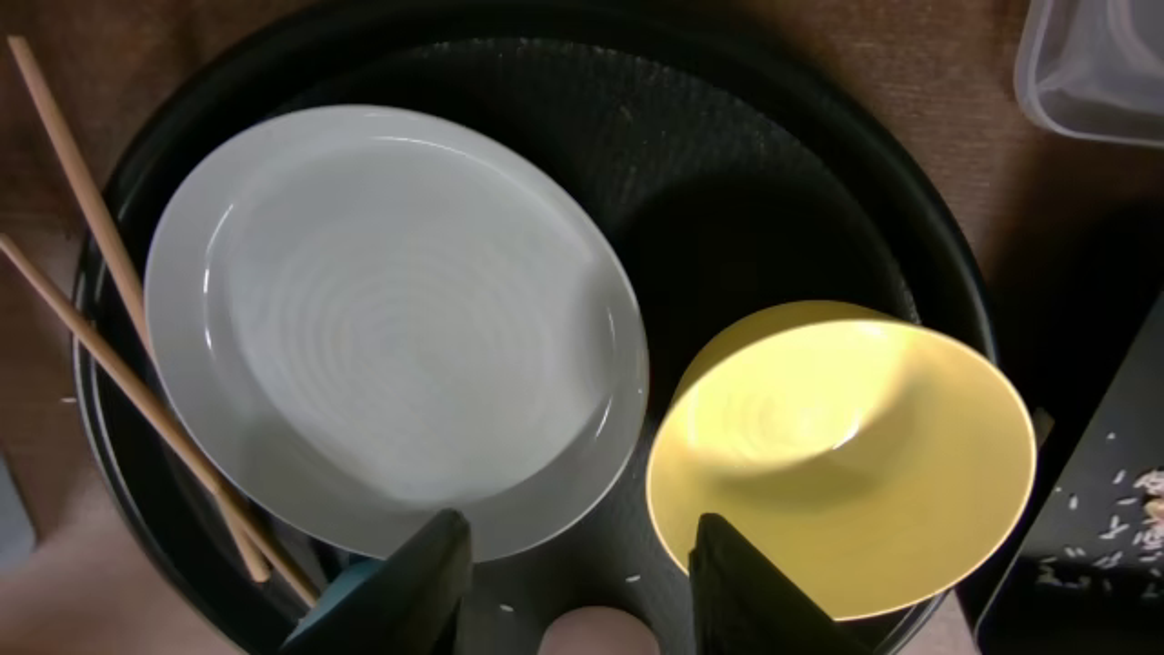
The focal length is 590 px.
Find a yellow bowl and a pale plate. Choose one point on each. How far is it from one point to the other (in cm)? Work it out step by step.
Yellow bowl: at (846, 437), depth ≈ 23.2 cm
Pale plate: at (393, 308), depth ≈ 23.1 cm
Difference across the image ≈ 18.5 cm
Depth difference = 23.2 − 23.1 = 0.1 cm
Total distance = √(difference across the image² + depth difference²) = √(18.5² + 0.1²) = 18.5 cm
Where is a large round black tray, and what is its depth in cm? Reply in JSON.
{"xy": [757, 199], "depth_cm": 20.2}
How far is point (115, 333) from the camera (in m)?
0.23
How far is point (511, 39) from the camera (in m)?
0.19
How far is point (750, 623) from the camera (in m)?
0.07
